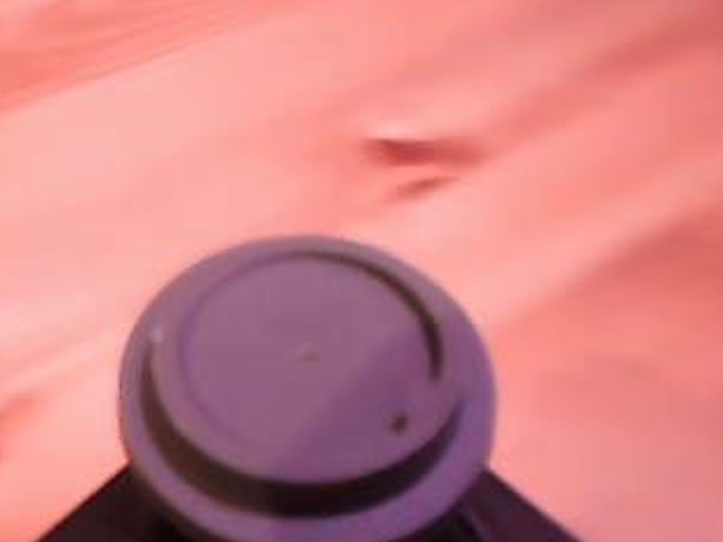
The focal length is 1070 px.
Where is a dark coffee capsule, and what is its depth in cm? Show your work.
Position in the image: (306, 409)
Endpoints: (118, 402), (494, 402)
Apparent size = 494 - 118 = 376 px
True size ≈ 3.2 cm
Distance from the camera = focal length * true size / apparent size = 1070 * 3.2 / 376 = 9.1 cm
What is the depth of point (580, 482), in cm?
24.1
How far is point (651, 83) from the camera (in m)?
0.341
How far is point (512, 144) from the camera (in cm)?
32.0
